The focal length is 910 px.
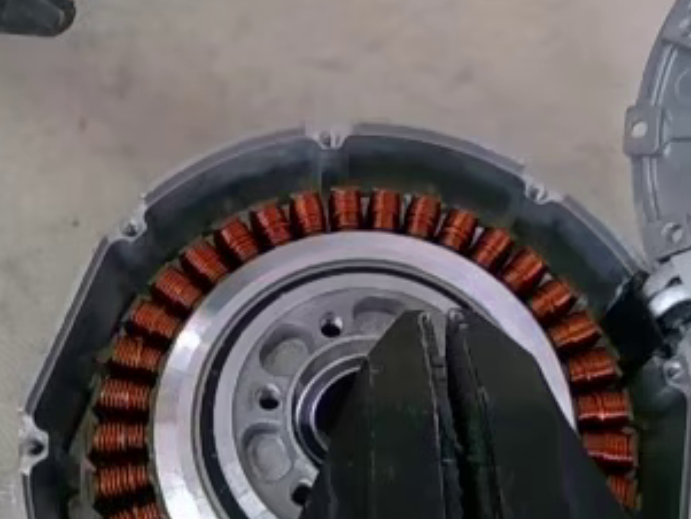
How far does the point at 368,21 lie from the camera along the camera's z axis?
189mm

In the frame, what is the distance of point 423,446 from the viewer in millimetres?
74

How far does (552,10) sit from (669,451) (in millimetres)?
110

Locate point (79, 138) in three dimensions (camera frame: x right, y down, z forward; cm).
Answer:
(-5.0, -2.3, 17.0)

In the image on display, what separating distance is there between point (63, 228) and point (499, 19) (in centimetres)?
10.0

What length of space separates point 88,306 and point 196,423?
23 mm

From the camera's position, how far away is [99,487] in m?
0.116

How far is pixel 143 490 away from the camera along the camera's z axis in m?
0.117

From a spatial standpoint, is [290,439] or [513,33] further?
[513,33]

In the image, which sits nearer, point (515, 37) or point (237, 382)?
point (237, 382)

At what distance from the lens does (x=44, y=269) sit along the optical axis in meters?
0.159

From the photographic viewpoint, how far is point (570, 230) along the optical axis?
128 mm

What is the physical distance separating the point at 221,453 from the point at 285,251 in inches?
1.10

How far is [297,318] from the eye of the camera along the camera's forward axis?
122 mm

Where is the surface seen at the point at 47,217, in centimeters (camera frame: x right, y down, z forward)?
(-5.4, -0.8, 16.3)

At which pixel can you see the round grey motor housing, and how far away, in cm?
(235,389), 11.8 cm

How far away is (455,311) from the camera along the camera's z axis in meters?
0.096

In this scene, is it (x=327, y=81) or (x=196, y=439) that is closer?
(x=196, y=439)
